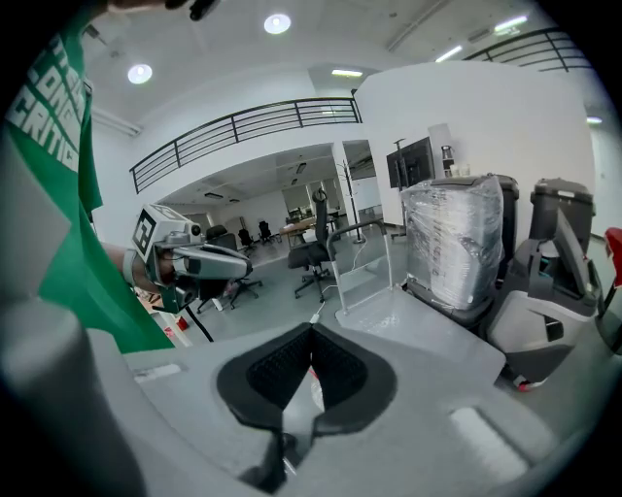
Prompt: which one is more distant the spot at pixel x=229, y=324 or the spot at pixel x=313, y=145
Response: the spot at pixel x=313, y=145

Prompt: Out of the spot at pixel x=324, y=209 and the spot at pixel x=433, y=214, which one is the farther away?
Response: The spot at pixel x=324, y=209 is further away.

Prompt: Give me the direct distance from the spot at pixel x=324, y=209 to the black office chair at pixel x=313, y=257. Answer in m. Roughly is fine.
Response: ~0.5 m

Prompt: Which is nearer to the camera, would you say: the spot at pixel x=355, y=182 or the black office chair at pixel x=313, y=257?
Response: The black office chair at pixel x=313, y=257, it seems.

